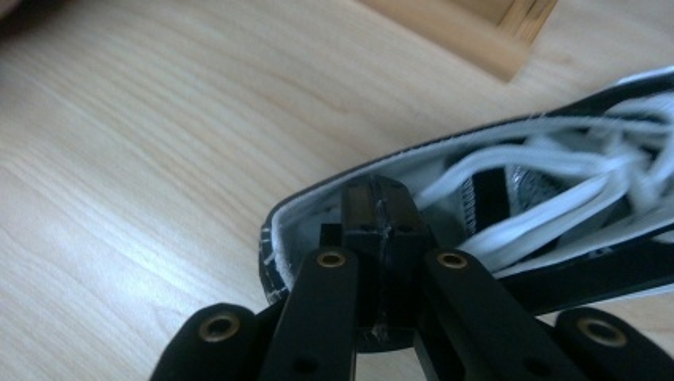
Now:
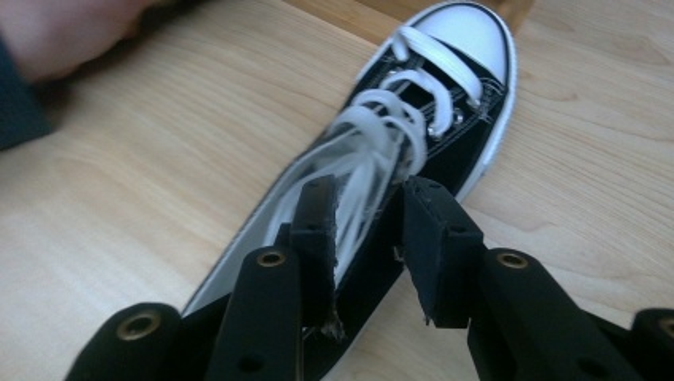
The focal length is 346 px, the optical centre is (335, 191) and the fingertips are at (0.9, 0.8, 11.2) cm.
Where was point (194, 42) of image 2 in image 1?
[138, 2]
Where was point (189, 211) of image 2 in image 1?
[133, 235]
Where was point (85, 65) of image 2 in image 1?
out of view
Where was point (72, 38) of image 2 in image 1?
out of view
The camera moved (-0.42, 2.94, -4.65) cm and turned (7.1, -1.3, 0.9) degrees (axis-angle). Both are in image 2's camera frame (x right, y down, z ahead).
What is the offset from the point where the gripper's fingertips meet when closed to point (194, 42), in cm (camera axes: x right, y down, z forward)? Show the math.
Same point in image 1: (138, 2)
Lens distortion: small
With the camera's turn undone = (138, 2) rotated by (-7.1, 1.3, -0.9) degrees = (156, 59)
Shift in x = 156 - 194 = -38 px
Pixels from centre = 156 - 335 = -179 px
Depth = (focal length * move right - pixels from centre * move ahead) / shift = (346 * (-0.42) - (-179) * (-4.65)) / (-38) = (-145.32 - 832.35) / (-38) = -977.67 / (-38) = 25.7 cm
Right of the camera = (x - centre x) * depth / focal length = (194 - 335) * 25.7 / 346 = -10.5 cm
Down from the camera = (y - centre y) * depth / focal length = (42 - 191) * 25.7 / 346 = -11.1 cm
From the fingertips = (right, down, depth) - fingertips = (-10.5, -11.1, 25.7) - (0.9, 0.8, 11.2) = (-11.4, -11.9, 14.5) cm
Between the fingers? no
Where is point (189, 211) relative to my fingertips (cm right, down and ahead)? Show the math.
Same point in image 1: (133, 235)
Lens distortion: small
With the camera's turn undone = (133, 235) rotated by (-7.1, 1.3, -0.9) degrees = (140, 282)
Shift in y = 282 - 211 = 71 px
Pixels from centre = 282 - 191 = 91 px
Depth = (focal length * move down - pixels from centre * move ahead) / shift = (346 * 2.94 - 91 * (-4.65)) / 71 = (1017.24 - (-423.15)) / 71 = 1440.39 / 71 = 20.3 cm
Right of the camera = (x - centre x) * depth / focal length = (189 - 335) * 20.3 / 346 = -8.6 cm
Down from the camera = (y - centre y) * depth / focal length = (211 - 191) * 20.3 / 346 = 1.2 cm
From the fingertips = (right, down, depth) - fingertips = (-8.6, 1.2, 20.3) - (0.9, 0.8, 11.2) = (-9.5, 0.4, 9.1) cm
Between the fingers? no
